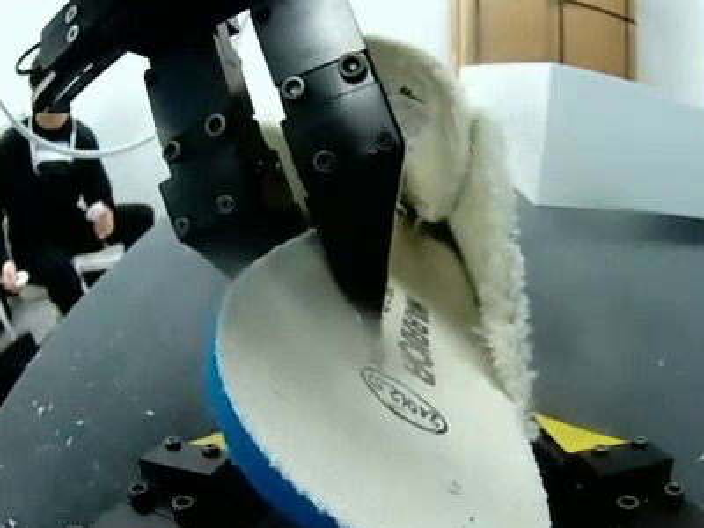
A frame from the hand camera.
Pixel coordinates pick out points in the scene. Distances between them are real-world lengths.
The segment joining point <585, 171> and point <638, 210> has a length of 3.6 inches.
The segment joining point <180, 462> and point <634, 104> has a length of 16.6 inches.
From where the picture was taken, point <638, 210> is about 12.5 inches away.
